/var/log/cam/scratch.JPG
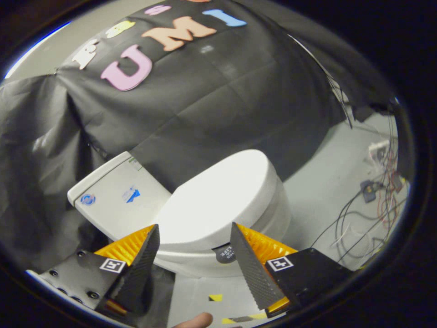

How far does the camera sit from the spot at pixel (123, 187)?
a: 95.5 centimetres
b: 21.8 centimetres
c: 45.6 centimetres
c: 45.6 centimetres
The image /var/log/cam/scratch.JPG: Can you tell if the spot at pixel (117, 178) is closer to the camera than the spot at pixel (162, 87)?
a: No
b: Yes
b: Yes
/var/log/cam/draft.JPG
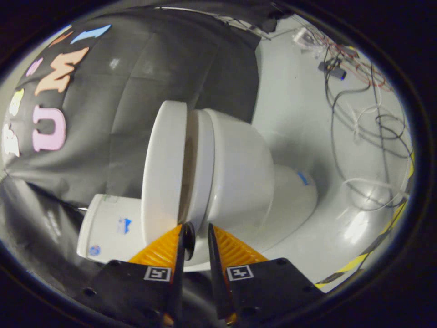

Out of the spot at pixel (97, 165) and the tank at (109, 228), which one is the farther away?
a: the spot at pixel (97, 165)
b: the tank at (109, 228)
a: the spot at pixel (97, 165)
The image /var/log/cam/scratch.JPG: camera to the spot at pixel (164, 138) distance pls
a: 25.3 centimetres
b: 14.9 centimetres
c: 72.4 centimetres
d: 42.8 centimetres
c: 72.4 centimetres
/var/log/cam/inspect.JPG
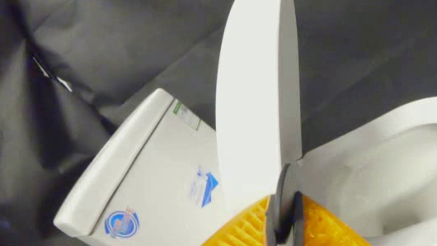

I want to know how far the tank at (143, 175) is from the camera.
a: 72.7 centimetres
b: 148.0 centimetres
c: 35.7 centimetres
c: 35.7 centimetres
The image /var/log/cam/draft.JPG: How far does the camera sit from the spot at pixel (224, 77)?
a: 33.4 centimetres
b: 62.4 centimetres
b: 62.4 centimetres
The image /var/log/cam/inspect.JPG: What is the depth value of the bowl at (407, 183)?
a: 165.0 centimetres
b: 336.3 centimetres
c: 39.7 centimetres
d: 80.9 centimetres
c: 39.7 centimetres
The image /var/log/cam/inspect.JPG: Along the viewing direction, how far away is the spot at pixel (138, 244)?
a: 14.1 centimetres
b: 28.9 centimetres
b: 28.9 centimetres
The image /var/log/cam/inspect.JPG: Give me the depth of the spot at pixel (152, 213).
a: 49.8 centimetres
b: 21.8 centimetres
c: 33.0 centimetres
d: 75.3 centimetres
c: 33.0 centimetres
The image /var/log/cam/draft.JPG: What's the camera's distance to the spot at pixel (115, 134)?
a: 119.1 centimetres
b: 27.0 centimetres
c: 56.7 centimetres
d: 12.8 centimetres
c: 56.7 centimetres
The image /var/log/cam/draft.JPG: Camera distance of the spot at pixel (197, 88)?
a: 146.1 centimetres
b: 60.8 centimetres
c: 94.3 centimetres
b: 60.8 centimetres
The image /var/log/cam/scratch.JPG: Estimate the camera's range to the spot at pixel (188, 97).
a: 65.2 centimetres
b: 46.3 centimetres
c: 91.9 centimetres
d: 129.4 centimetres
a: 65.2 centimetres
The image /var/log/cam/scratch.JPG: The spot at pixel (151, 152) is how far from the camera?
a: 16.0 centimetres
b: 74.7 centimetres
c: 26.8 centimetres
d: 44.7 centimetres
b: 74.7 centimetres
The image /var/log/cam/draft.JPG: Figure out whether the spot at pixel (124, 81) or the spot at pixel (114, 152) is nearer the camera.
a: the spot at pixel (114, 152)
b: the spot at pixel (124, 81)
b: the spot at pixel (124, 81)
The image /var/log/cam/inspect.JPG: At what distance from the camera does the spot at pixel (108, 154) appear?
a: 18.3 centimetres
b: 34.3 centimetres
b: 34.3 centimetres
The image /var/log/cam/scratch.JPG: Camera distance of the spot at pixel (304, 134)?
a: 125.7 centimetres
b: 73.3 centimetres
b: 73.3 centimetres
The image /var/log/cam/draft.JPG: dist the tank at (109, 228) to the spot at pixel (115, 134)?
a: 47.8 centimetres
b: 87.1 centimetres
a: 47.8 centimetres
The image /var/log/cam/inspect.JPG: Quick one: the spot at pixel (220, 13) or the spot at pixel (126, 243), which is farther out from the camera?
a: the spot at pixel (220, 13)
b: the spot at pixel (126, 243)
a: the spot at pixel (220, 13)
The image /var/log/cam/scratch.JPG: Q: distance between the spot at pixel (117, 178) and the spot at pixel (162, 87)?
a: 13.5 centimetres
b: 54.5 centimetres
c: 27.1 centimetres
b: 54.5 centimetres
